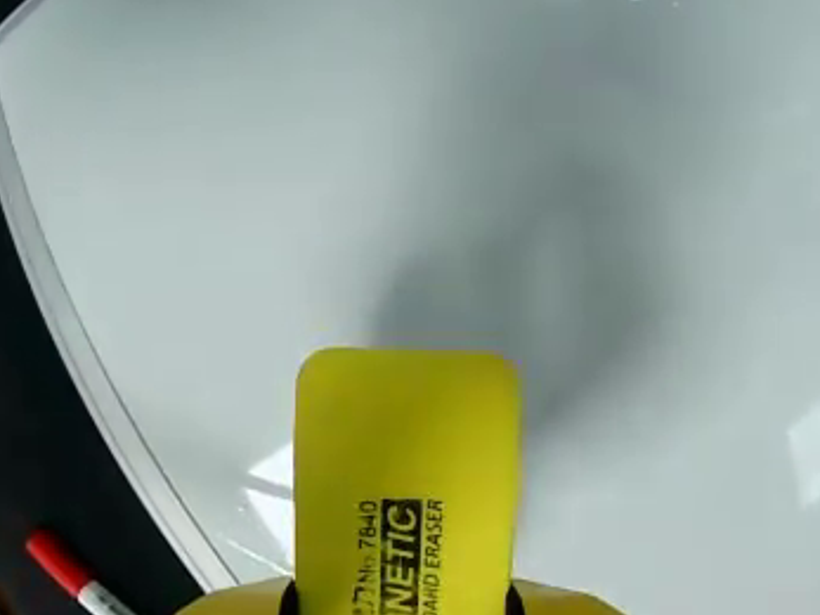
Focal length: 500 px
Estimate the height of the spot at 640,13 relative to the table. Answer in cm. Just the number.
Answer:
0.0
